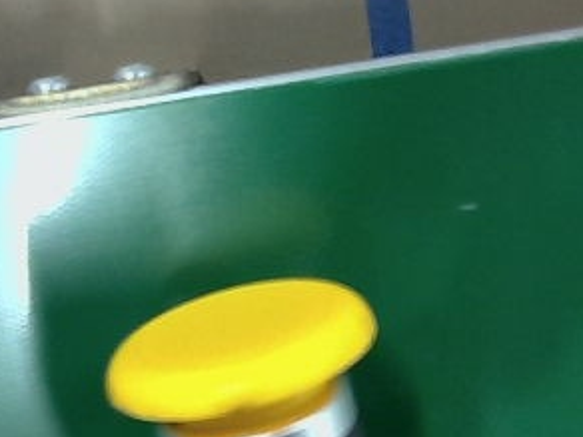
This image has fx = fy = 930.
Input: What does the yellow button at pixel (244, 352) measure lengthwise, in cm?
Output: Approx. 4 cm.
